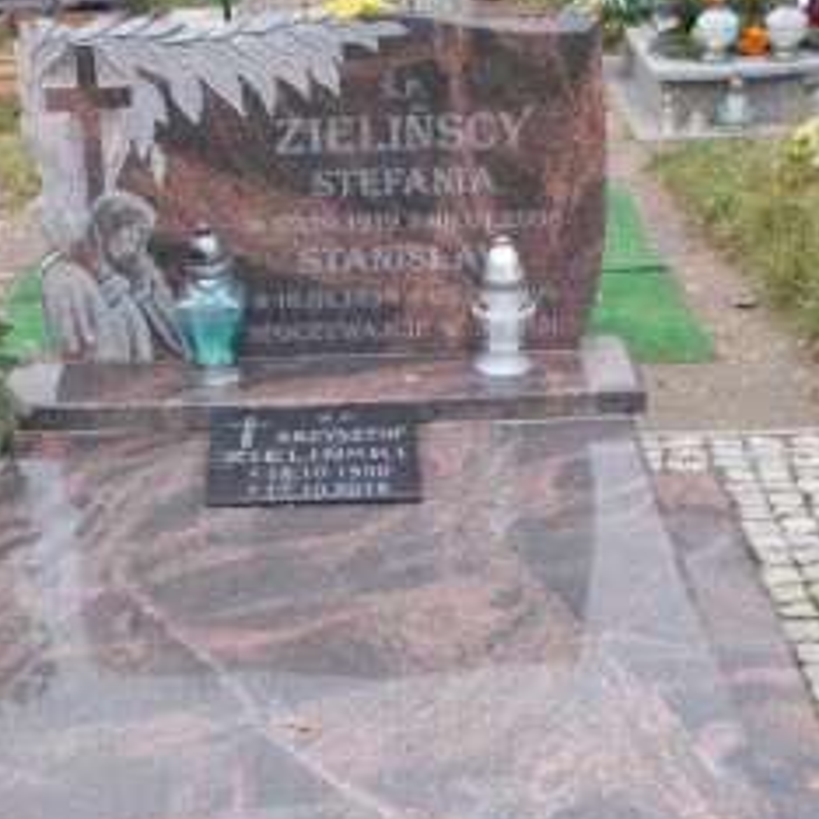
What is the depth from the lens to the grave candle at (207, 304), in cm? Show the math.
Edge pixels: (211, 228), (211, 383)
Actual span across the view ≈ 29.0 cm
Apparent span = 383 - 228 = 155 px
Focal length ≈ 1680 px
Depth = focal length × actual span / apparent span = 1680 × 29.0 / 155 = 314.3 cm
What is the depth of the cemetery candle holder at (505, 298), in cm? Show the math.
Edge pixels: (507, 236), (492, 378)
Actual span across the view ≈ 26.9 cm
Apparent span = √((507 - 492)² + (378 - 236)²) = 143 px
Depth = focal length × actual span / apparent span = 1680 × 26.9 / 143 = 316.0 cm
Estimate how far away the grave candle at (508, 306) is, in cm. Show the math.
Edge pixels: (505, 235), (505, 378)
Actual span across the view ≈ 26.9 cm
Apparent span = 378 - 235 = 143 px
Depth = focal length × actual span / apparent span = 1680 × 26.9 / 143 = 316.0 cm
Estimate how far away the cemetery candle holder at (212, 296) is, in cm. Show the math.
Edge pixels: (211, 228), (211, 384)
Actual span across the view ≈ 29.3 cm
Apparent span = 384 - 228 = 156 px
Depth = focal length × actual span / apparent span = 1680 × 29.3 / 156 = 315.5 cm
